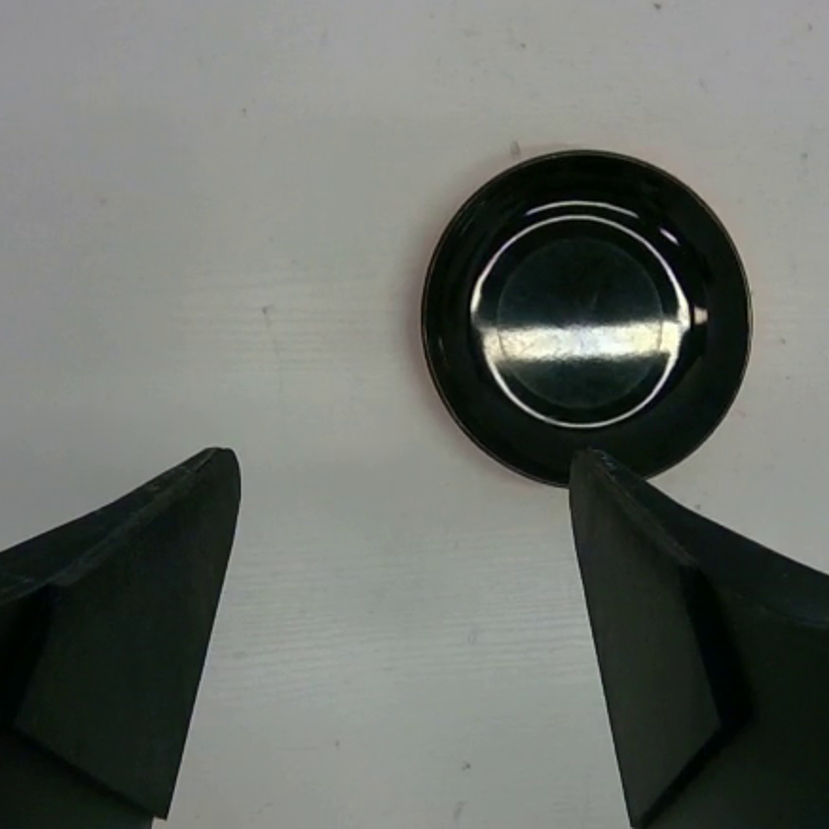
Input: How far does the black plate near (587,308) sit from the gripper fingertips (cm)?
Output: The black plate is located 20.8 cm from the end effector's fingertips.
